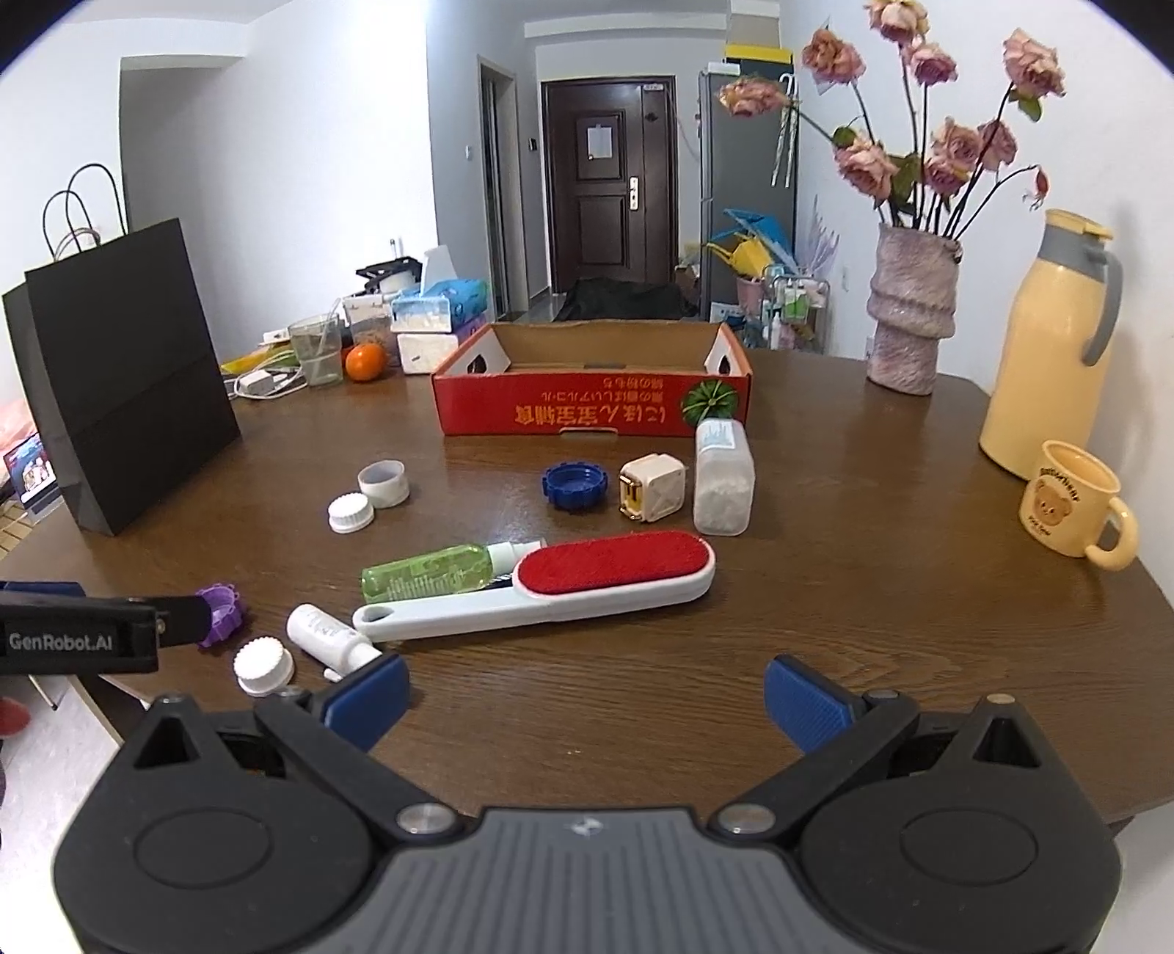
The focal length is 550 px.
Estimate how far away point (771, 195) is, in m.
2.619
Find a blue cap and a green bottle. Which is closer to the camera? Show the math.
Blue cap: at (572, 488), depth ~ 46.3 cm
Green bottle: at (467, 568), depth ~ 35.6 cm
Depths: 35.6 < 46.3
Answer: green bottle
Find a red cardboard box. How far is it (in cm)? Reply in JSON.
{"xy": [577, 376], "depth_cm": 52.6}
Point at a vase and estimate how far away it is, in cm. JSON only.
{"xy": [915, 282], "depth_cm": 58.4}
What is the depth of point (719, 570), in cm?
38.3
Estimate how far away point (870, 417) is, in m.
0.608
